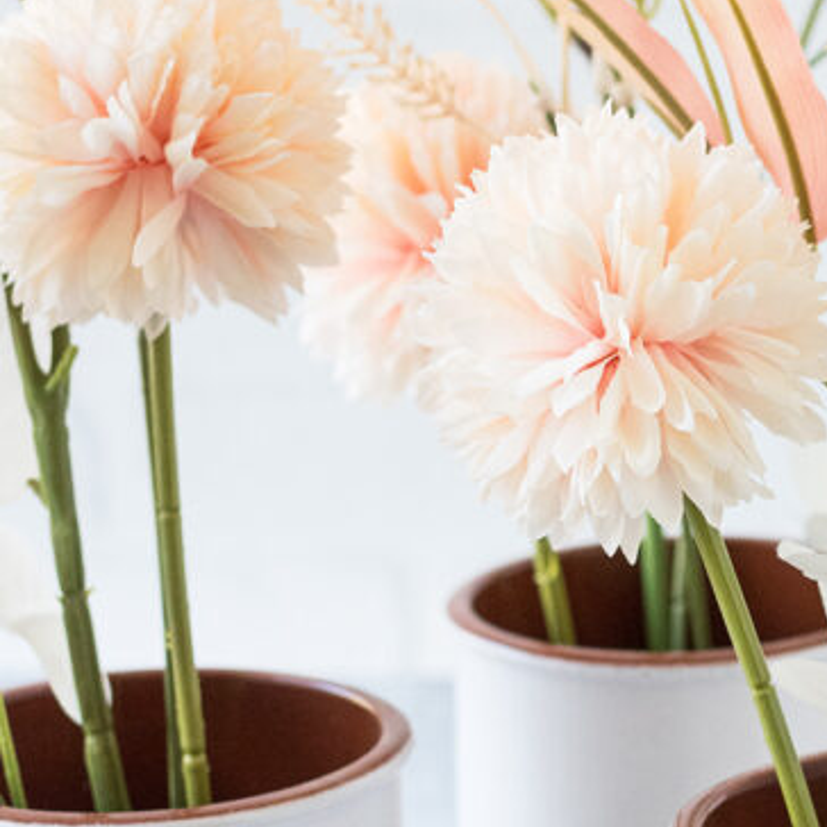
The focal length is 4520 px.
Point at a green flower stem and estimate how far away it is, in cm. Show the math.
Position in the image: (173, 573)
Opposite edges: (155, 332), (191, 803)
Size in the image = √((191 − 155)² + (803 − 332)²) = 472 px
Actual size ≈ 8.0 cm
Depth = focal length × actual size ÷ size in the image = 4520 × 8.0 ÷ 472 = 76.6 cm
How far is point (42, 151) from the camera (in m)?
0.690
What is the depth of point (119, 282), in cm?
69.4
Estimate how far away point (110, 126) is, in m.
0.689
